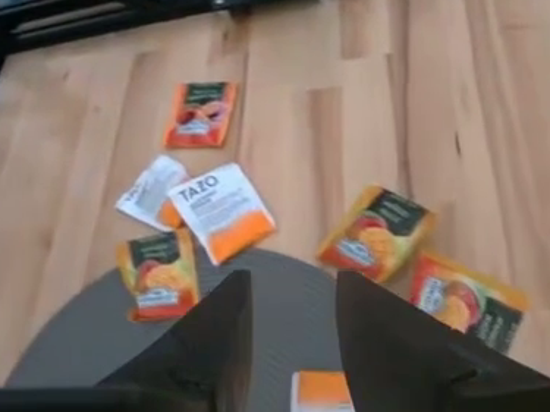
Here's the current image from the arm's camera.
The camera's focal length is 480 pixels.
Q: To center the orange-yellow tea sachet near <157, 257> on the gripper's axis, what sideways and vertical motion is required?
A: 3.6 inches to the left and 4.8 inches down
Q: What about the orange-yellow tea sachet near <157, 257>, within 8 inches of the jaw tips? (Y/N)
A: N
